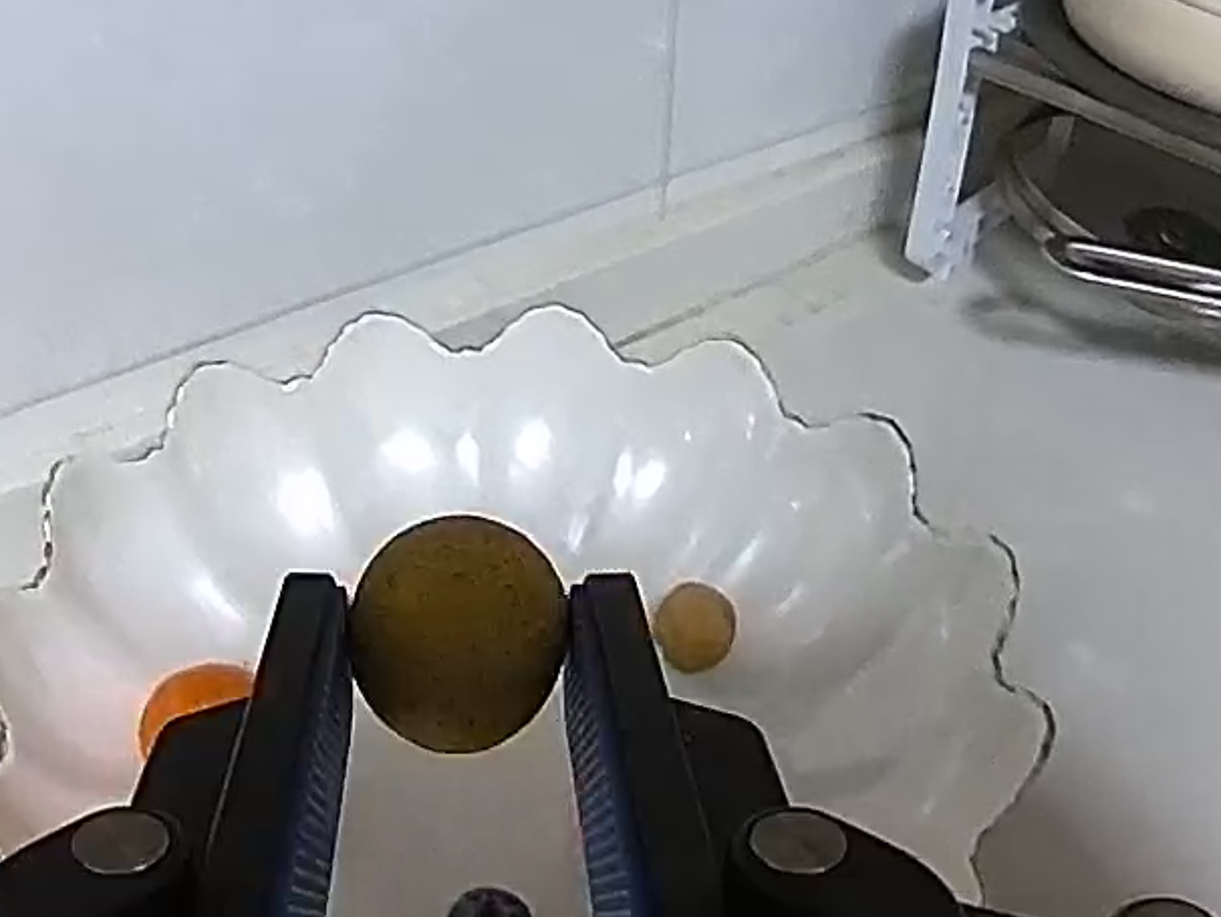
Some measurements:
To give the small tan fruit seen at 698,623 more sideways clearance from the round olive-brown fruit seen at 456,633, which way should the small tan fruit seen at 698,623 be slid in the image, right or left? right
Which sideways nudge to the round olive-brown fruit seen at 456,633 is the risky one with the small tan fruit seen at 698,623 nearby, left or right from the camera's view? right
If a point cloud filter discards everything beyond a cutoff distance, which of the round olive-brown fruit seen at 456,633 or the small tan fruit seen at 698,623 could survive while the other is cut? the round olive-brown fruit
